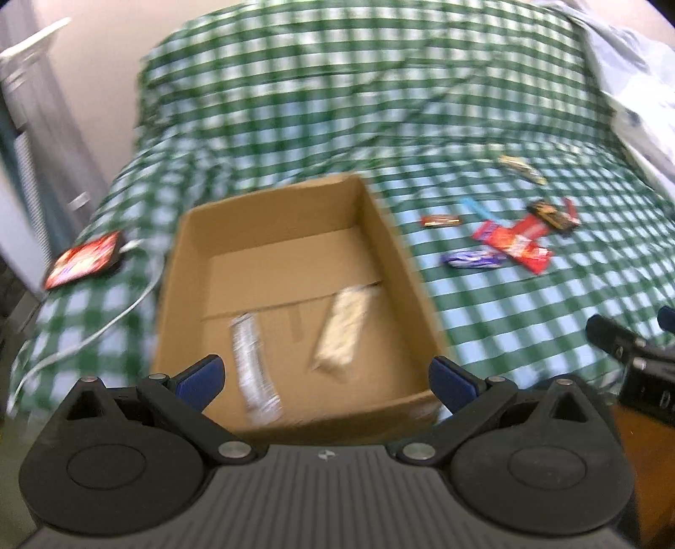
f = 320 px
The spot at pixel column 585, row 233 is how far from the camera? The camera is separated from the spot at pixel column 585, row 233 by 465 mm.
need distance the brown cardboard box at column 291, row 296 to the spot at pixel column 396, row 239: The brown cardboard box at column 291, row 296 and the spot at pixel column 396, row 239 are 170 mm apart.
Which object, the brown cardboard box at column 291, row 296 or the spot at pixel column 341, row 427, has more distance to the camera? For the brown cardboard box at column 291, row 296 versus the spot at pixel column 341, row 427, the deeper object is the brown cardboard box at column 291, row 296.
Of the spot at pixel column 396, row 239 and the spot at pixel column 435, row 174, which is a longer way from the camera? For the spot at pixel column 396, row 239 versus the spot at pixel column 435, row 174, the deeper object is the spot at pixel column 435, row 174.
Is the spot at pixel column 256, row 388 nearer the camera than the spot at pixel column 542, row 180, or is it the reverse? Out of the spot at pixel column 256, row 388 and the spot at pixel column 542, row 180, closest to the camera is the spot at pixel column 256, row 388.
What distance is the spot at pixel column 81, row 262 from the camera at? The picture puts the spot at pixel column 81, row 262 at a depth of 327 mm.
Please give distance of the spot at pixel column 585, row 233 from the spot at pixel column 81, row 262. Straight-line distance, the spot at pixel column 585, row 233 to the spot at pixel column 81, row 262: 861 mm.
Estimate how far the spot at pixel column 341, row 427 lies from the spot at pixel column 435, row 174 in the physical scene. The direct distance between the spot at pixel column 435, row 174 and the spot at pixel column 341, row 427 works out to 574 mm.
